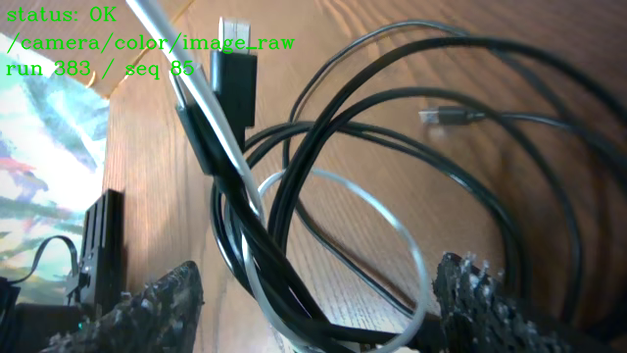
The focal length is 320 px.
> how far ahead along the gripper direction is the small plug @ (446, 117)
Only counting the approach direction, the small plug @ (446, 117) is forward of the fingertip plane by 0.151 m.
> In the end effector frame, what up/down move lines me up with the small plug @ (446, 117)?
Relative to where the jaws point in the wrist view, the small plug @ (446, 117) is 0.015 m up.
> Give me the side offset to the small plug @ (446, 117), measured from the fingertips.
To line the gripper up with the small plug @ (446, 117), it needs to move 0.096 m to the right.
